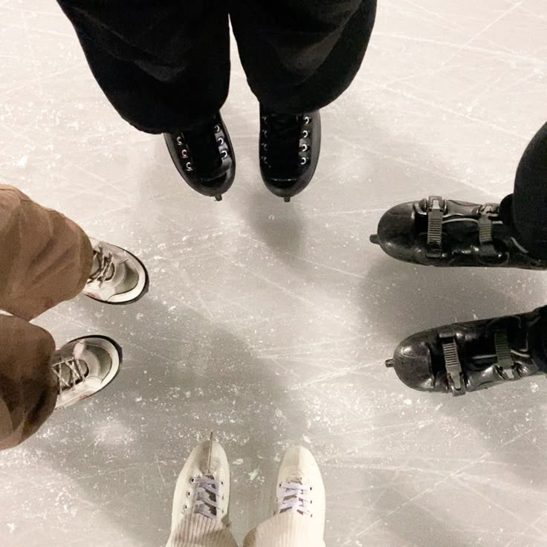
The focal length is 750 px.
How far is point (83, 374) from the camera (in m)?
1.188
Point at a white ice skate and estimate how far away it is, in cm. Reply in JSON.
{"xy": [204, 484], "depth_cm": 117.3}
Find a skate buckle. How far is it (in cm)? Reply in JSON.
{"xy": [452, 361], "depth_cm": 115.4}
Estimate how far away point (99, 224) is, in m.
1.312
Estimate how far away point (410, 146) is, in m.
1.336
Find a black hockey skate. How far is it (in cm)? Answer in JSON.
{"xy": [472, 354], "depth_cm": 115.5}
